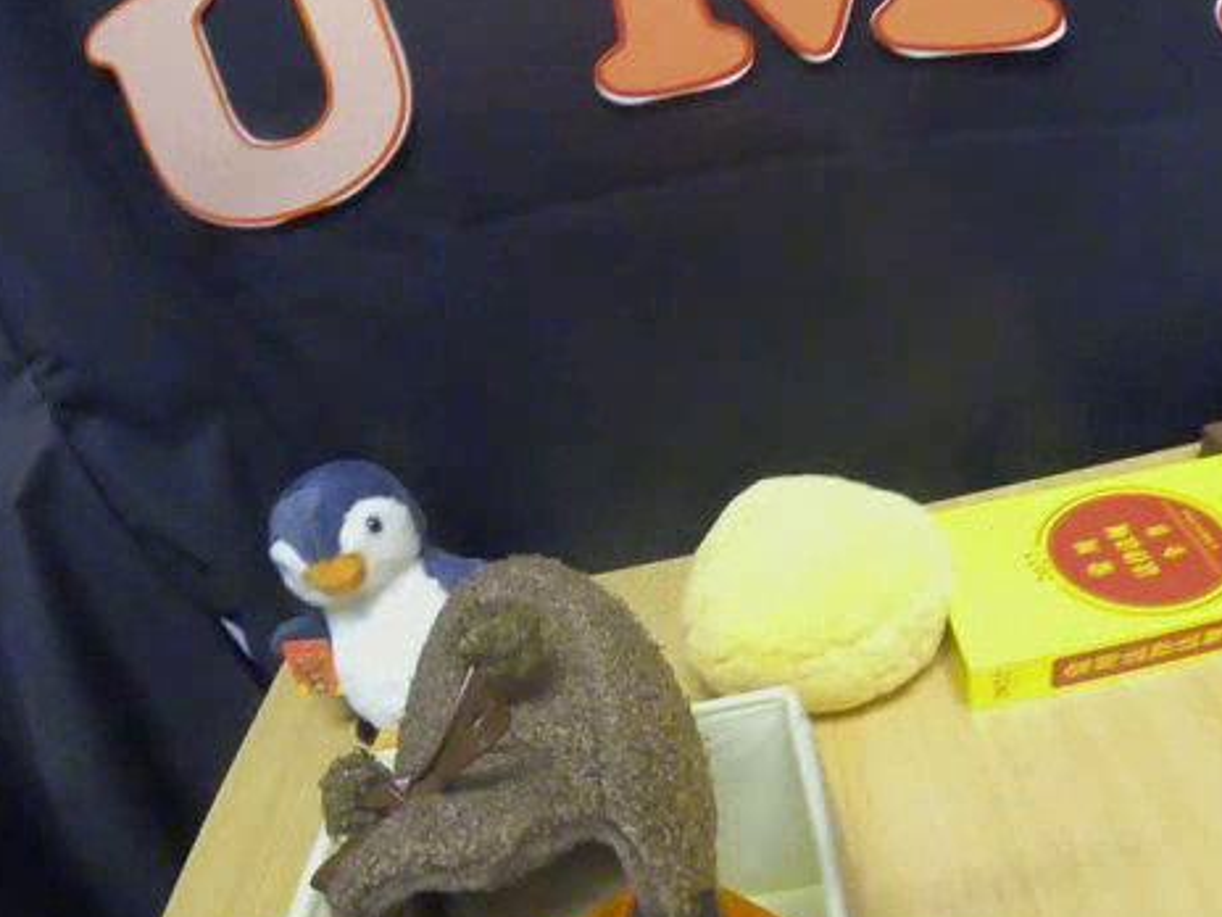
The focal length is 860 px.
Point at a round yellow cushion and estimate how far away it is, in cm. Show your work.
Pixel: (815, 604)
Endpoints: (692, 566), (944, 620)
Apparent span = sqrt((944 - 692)**2 + (620 - 566)**2) = 258 px
Physical span ~ 15.2 cm
Depth = focal length * physical span / apparent span = 860 * 15.2 / 258 = 50.7 cm
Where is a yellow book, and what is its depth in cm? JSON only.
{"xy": [1141, 570], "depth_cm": 50.3}
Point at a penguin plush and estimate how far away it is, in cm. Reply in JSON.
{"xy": [356, 565], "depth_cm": 50.6}
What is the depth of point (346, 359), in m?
0.733
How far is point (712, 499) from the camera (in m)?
0.786
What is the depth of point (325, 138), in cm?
59.9
